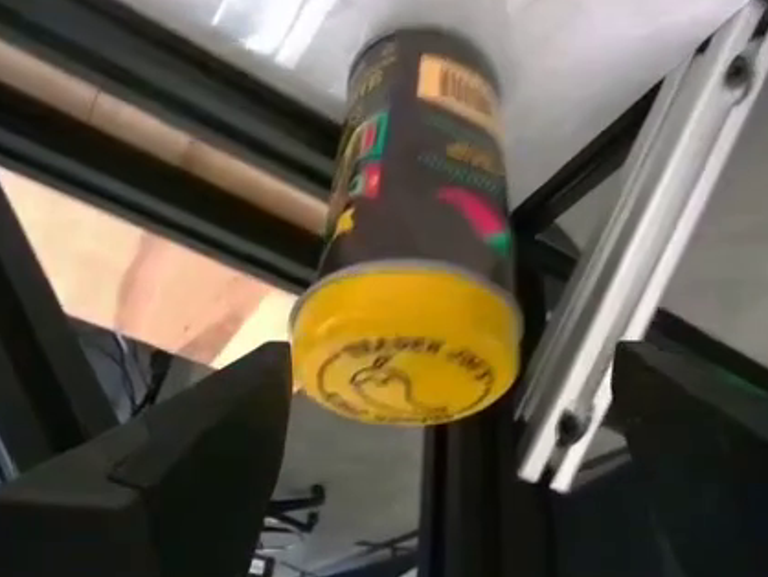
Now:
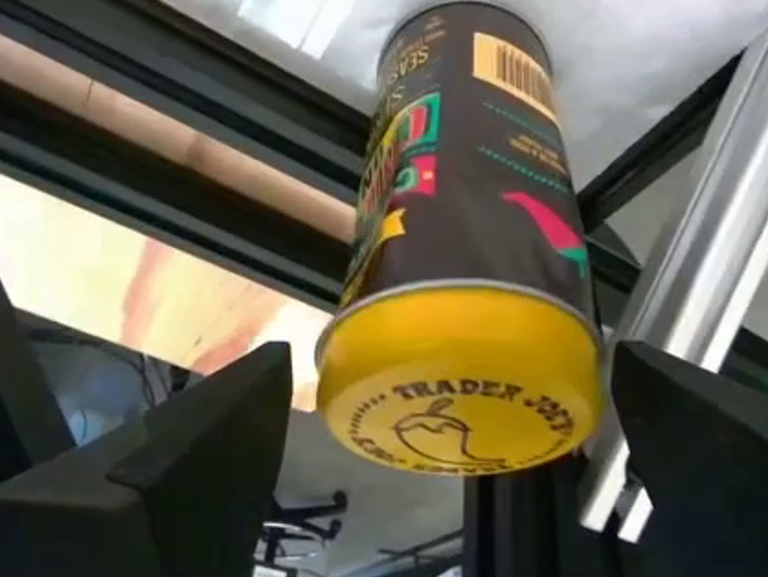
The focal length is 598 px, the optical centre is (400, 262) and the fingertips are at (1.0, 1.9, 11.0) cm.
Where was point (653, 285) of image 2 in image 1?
[585, 275]
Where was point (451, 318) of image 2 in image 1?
[396, 290]
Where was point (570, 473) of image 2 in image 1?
[510, 431]
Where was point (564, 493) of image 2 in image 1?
[506, 450]
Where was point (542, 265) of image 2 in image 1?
[471, 248]
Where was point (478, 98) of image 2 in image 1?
[420, 115]
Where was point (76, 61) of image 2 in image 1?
[83, 74]
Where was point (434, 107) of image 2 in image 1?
[383, 124]
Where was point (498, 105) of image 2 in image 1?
[437, 120]
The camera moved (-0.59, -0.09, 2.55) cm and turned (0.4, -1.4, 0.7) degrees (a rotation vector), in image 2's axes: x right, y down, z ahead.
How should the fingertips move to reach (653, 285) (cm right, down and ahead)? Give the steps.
Same point in image 1: (585, 275)
Lens distortion: small
With the camera's turn undone = (585, 275) rotated by (-0.4, 1.4, -0.7) degrees = (601, 277)
Parallax in x = 601 - 653 = -52 px
Pixels from centre = 601 - 400 = 201 px
Depth = (focal length * move right - pixels from centre * move ahead) / parallax = (598 * (-0.59) - 201 * 2.55) / (-52) = (-352.82 - 512.55) / (-52) = -865.37 / (-52) = 16.6 cm
Right of the camera = (x - centre x) * depth / focal length = (653 - 400) * 16.6 / 598 = 7.0 cm
Down from the camera = (y - centre y) * depth / focal length = (285 - 262) * 16.6 / 598 = 0.6 cm
From the fingertips = (right, down, depth) - fingertips = (7.0, 0.6, 16.6) - (1.0, 1.9, 11.0) = (6.0, -1.3, 5.6) cm
Would the fingertips close on that exact spot? no
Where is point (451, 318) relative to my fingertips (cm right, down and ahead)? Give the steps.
Same point in image 1: (396, 290)
Lens distortion: small
With the camera's turn undone = (396, 290) rotated by (-0.4, 1.4, -0.7) degrees = (411, 294)
Parallax in x = 411 - 451 = -40 px
Pixels from centre = 411 - 400 = 11 px
Depth = (focal length * move right - pixels from centre * move ahead) / parallax = (598 * (-0.59) - 11 * 2.55) / (-40) = (-352.82 - 28.05) / (-40) = -380.87 / (-40) = 9.5 cm
Right of the camera = (x - centre x) * depth / focal length = (451 - 400) * 9.5 / 598 = 0.8 cm
Down from the camera = (y - centre y) * depth / focal length = (318 - 262) * 9.5 / 598 = 0.9 cm
From the fingertips = (right, down, depth) - fingertips = (0.8, 0.9, 9.5) - (1.0, 1.9, 11.0) = (-0.2, -1.0, -1.5) cm
Would the fingertips close on that exact spot? maybe
